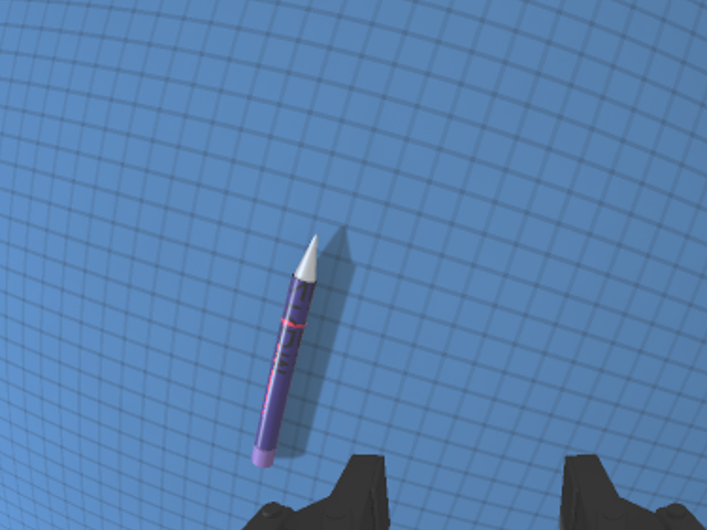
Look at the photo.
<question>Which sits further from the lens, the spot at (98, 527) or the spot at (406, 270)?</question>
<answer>the spot at (98, 527)</answer>
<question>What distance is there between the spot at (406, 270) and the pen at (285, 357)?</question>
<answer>about 6.2 cm</answer>
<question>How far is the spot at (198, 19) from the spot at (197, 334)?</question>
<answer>about 13.7 cm</answer>
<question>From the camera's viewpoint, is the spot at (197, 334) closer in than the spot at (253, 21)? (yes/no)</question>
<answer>no</answer>
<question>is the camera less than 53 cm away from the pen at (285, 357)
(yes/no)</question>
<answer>yes</answer>
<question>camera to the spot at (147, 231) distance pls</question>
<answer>about 25.0 cm</answer>
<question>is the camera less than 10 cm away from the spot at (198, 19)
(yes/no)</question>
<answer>no</answer>
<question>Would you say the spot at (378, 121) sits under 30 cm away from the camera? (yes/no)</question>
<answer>yes</answer>
